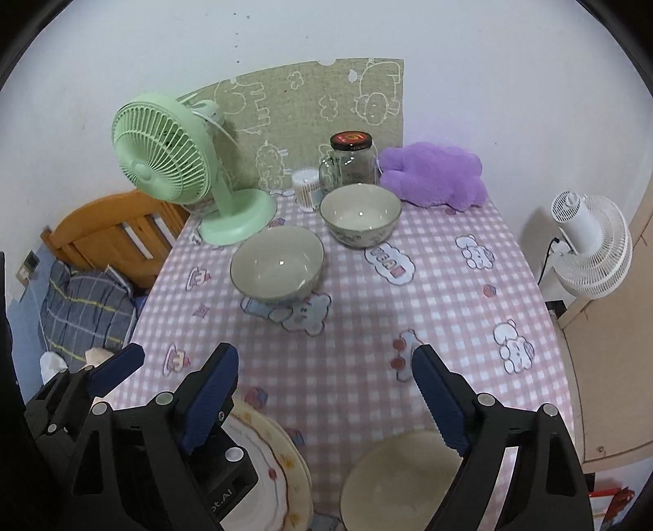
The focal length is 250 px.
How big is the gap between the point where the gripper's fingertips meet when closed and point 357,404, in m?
0.174

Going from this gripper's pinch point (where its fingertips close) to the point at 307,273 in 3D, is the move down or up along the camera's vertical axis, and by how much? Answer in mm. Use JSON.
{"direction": "up", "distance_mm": 46}

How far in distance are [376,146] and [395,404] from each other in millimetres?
468

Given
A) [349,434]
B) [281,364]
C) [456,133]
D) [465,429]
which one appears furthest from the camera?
[456,133]

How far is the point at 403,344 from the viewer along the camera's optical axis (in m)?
0.300

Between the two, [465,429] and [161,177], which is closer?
[465,429]

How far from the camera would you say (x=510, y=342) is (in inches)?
10.69

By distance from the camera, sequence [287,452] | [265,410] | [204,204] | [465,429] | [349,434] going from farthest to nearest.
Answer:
[204,204]
[265,410]
[349,434]
[287,452]
[465,429]

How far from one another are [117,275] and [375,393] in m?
1.031

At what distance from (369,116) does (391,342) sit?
41.1 cm

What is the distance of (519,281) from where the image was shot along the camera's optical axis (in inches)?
12.79

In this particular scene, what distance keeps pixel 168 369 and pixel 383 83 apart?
608 mm

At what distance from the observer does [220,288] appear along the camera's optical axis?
0.393 meters

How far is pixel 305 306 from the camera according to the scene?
0.354 meters

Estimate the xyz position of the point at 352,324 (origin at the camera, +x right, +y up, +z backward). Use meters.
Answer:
(0.037, -0.058, -0.327)

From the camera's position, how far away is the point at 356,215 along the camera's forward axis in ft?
1.347

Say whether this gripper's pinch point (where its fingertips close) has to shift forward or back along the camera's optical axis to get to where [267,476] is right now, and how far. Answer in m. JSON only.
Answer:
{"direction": "forward", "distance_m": 0.055}

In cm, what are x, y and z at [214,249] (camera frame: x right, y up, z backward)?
(-21.3, 5.9, -45.4)

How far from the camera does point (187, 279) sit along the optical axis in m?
0.417

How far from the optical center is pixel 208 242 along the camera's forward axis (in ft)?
1.539

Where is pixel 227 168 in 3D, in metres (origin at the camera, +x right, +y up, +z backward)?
(-0.225, 0.256, -0.510)

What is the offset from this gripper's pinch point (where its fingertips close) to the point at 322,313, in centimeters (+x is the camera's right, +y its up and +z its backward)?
(-0.4, -0.9, -21.4)

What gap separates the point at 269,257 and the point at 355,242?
128 mm

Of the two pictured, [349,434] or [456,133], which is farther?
[456,133]

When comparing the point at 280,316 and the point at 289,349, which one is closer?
the point at 289,349

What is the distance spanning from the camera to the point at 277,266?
36.5cm

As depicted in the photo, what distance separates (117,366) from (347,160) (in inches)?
16.25
